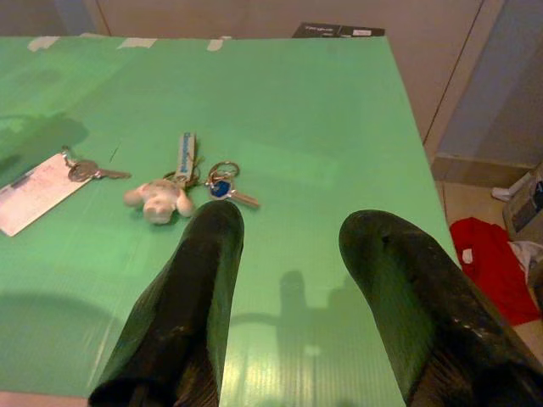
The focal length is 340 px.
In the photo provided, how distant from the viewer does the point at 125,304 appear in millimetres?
214

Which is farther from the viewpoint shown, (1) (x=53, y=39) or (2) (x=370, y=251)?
(1) (x=53, y=39)

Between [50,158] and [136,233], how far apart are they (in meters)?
0.137

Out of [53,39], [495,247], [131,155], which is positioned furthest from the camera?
[495,247]

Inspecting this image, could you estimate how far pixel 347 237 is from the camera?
0.321ft

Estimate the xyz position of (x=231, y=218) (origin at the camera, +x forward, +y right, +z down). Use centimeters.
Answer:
(9.3, -1.1, 0.5)

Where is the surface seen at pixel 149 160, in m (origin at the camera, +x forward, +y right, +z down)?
(0.305, -0.107, -0.036)

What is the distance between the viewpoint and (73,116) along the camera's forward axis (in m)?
0.373

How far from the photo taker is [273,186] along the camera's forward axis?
0.272 metres

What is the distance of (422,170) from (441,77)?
62.6 centimetres

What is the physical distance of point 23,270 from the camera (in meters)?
0.237

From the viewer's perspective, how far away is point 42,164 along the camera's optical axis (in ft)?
1.013

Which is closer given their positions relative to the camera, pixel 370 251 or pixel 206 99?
pixel 370 251

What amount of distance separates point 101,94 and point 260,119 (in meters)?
0.206

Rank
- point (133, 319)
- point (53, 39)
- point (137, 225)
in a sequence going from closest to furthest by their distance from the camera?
point (133, 319)
point (137, 225)
point (53, 39)

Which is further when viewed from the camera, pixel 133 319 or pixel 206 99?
pixel 206 99

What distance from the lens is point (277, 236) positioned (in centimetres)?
24.1

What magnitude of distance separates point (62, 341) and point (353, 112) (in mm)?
298

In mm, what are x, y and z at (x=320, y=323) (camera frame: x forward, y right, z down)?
(198, 29, 71)

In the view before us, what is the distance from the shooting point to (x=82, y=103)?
391mm

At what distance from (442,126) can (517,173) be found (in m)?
0.246

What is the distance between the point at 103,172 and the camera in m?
0.296

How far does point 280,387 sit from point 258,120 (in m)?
0.237
